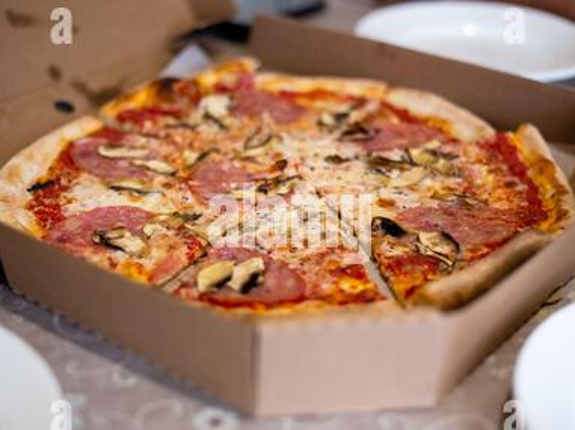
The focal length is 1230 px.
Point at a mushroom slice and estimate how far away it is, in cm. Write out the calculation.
Pixel: (121, 240)
Endpoints: (94, 233), (145, 248)
Size in the image = sqrt((145 - 94)**2 + (248 - 233)**2) = 53 px
Actual size ~ 2.7 cm
Depth = focal length * actual size / size in the image = 1230 * 2.7 / 53 = 62.7 cm
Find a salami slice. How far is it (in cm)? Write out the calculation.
Pixel: (465, 225)
Endpoints: (399, 216), (515, 231)
Size in the image = sqrt((515 - 399)**2 + (231 - 216)**2) = 117 px
Actual size ~ 6.0 cm
Depth = focal length * actual size / size in the image = 1230 * 6.0 / 117 = 63.1 cm
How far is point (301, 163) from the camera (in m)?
0.70
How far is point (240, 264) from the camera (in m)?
0.59
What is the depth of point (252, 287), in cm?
57.7
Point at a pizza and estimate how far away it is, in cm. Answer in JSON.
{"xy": [289, 193], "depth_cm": 66.7}
